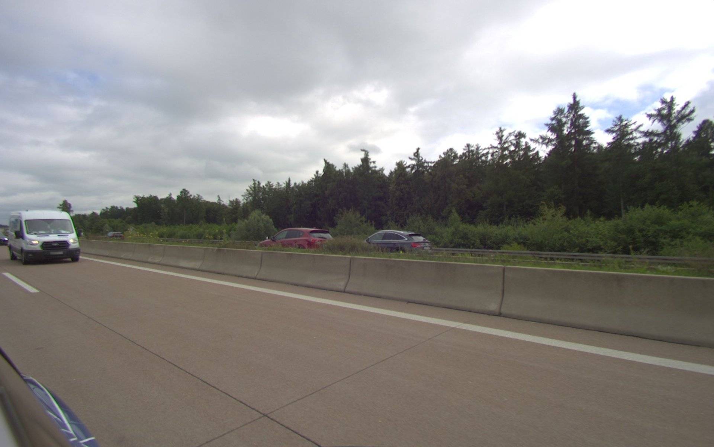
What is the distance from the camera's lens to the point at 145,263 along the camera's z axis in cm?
1626

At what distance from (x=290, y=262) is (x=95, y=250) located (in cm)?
1832

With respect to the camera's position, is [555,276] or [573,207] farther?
[573,207]

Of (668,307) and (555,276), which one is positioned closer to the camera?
(668,307)

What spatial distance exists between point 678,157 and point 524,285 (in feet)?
257

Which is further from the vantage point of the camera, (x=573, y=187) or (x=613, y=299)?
(x=573, y=187)

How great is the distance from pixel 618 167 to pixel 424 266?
255ft

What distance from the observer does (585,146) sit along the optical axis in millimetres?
74859

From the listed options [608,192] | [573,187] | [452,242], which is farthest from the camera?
[573,187]

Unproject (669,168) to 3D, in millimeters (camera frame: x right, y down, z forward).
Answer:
(53117, -8727, 61965)

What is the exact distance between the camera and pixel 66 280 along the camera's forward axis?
36.2ft

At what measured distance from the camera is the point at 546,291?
579cm

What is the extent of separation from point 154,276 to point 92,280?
1648 millimetres

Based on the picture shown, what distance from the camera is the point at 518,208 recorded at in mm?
79172

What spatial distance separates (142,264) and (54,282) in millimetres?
5346

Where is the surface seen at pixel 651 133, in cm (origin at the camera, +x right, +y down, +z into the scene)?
(5395, -1544, 6678)

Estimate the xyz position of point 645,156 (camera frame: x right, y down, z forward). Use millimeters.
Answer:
(50351, -10869, 63492)

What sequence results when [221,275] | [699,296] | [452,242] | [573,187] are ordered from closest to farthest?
1. [699,296]
2. [221,275]
3. [452,242]
4. [573,187]

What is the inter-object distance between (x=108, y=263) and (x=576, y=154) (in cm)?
8163

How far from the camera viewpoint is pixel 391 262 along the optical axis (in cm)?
777

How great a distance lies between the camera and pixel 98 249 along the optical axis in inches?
857

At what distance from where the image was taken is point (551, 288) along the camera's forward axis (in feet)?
18.9

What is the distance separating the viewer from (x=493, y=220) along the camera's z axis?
78.2 m
